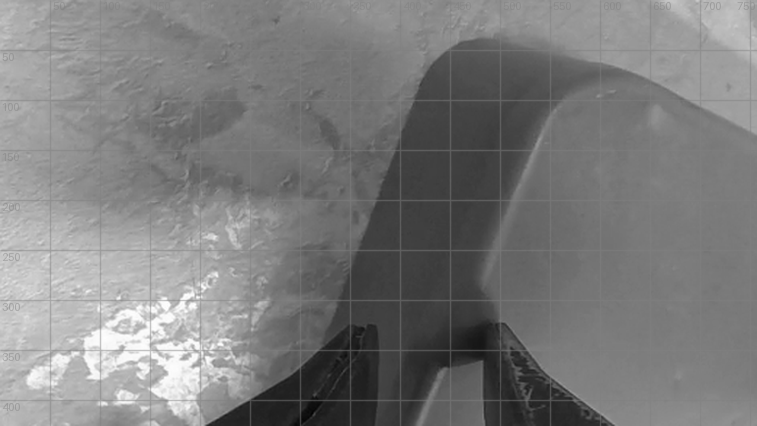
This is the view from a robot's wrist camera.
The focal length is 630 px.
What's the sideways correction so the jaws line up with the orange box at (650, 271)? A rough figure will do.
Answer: 58mm right
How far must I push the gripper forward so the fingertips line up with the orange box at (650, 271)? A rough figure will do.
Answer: ~22mm
